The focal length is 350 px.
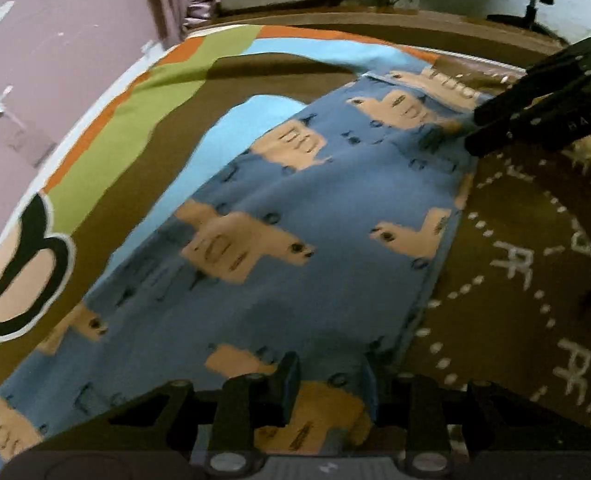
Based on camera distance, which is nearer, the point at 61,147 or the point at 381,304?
the point at 381,304

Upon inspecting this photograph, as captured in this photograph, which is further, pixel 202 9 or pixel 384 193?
pixel 202 9

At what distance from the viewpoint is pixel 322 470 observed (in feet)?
0.17

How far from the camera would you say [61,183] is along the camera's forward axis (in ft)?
0.96

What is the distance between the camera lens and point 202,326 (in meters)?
0.18

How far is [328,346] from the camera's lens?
0.542ft

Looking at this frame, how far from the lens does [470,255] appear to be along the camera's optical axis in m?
0.19

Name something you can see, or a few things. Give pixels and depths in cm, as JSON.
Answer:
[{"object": "blue pants", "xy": [307, 236], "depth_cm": 20.9}, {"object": "colourful cartoon bedsheet", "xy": [108, 111], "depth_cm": 33.3}]

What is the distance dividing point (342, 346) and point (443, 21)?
0.43 m

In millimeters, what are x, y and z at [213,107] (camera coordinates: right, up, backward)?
(-79, 127, -305)

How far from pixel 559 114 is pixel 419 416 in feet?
0.56

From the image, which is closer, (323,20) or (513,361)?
(513,361)

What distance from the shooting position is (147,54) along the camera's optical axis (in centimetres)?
48.5

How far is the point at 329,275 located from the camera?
0.626ft

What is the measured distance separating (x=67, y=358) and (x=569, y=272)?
327mm

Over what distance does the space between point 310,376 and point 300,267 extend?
64 mm

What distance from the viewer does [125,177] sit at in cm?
27.9

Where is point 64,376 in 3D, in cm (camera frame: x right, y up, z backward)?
(-15.0, -8.0, -16.9)
